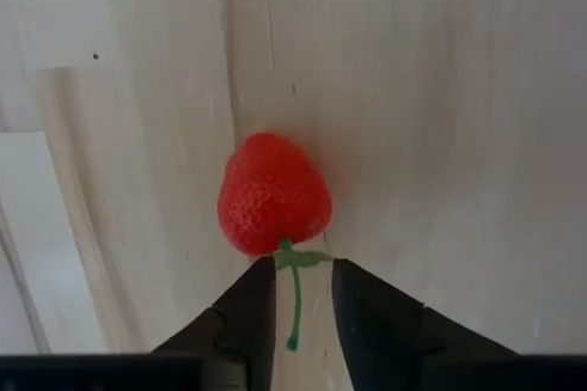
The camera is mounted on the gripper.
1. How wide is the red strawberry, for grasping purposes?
around 4 cm
